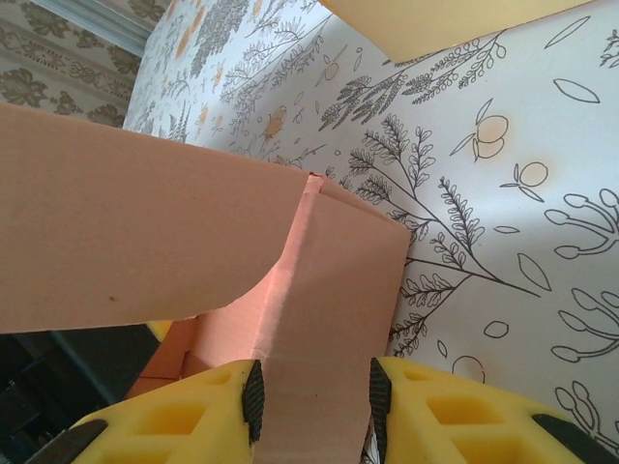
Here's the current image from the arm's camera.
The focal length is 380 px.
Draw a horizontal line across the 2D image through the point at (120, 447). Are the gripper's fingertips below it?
No
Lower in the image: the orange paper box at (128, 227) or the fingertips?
The fingertips
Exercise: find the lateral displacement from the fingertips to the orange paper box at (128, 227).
Left 1.5 in
